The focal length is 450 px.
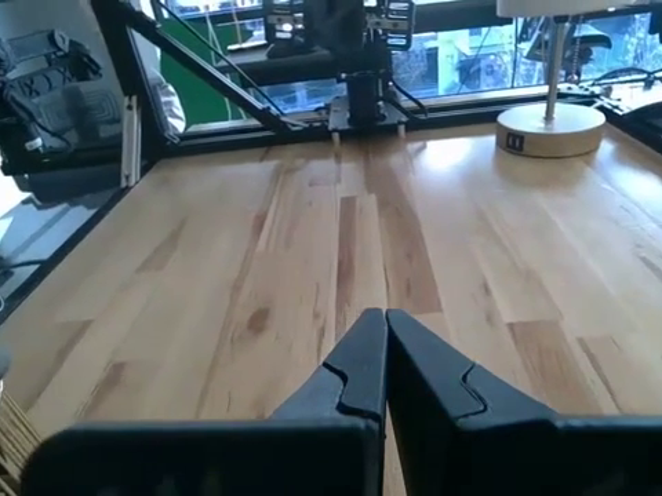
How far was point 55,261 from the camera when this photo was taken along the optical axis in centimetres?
51.6

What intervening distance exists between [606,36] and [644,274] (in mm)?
3204

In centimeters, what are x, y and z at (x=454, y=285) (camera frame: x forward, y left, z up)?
(38.2, -10.7, -3.3)

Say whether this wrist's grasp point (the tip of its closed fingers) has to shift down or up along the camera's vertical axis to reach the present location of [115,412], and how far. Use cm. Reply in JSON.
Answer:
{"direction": "down", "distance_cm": 9.7}

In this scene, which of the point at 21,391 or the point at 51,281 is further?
the point at 51,281

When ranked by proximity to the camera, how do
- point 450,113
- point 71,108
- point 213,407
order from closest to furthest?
point 213,407
point 450,113
point 71,108

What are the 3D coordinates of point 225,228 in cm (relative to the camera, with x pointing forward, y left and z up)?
(53.0, 12.4, 2.4)

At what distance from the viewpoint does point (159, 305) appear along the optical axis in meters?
0.42

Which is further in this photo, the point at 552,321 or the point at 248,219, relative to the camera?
the point at 248,219

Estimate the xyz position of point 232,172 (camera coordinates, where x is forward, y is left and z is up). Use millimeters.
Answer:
(680, 148, 114)

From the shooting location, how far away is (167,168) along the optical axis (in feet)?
2.40

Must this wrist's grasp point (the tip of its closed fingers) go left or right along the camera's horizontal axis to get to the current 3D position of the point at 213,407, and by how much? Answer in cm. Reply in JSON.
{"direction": "left", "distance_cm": 9.5}

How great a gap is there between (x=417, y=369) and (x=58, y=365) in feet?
1.25

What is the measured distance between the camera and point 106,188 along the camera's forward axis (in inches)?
29.22

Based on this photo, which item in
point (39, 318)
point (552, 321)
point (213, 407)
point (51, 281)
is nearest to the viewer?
point (213, 407)

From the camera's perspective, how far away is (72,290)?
460 mm

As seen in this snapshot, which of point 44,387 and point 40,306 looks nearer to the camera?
point 44,387

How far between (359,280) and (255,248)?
0.13 m

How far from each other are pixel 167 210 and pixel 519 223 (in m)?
0.43

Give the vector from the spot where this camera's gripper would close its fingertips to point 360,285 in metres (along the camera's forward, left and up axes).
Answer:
(0.291, -0.013, -0.015)

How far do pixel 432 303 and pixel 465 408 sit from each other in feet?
1.03

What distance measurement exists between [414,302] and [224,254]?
0.707 ft

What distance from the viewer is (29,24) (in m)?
1.84

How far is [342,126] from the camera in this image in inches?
28.51

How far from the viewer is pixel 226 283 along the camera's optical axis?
433mm

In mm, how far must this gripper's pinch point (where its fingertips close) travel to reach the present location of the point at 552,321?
273

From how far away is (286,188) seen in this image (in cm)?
60.4
